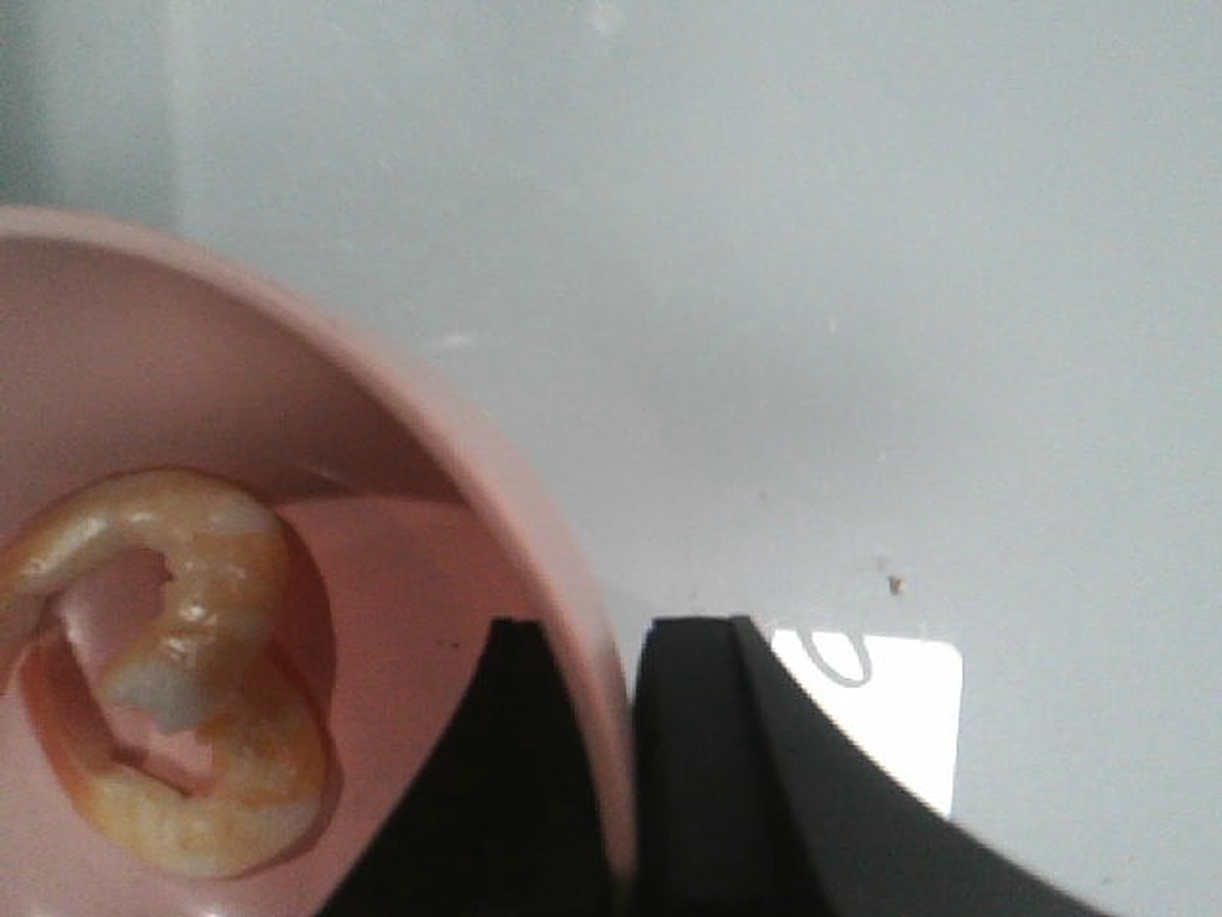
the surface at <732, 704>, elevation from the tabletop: 11.3 centimetres.
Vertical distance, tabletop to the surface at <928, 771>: 0.0 centimetres.
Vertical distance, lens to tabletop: 20.5 centimetres.
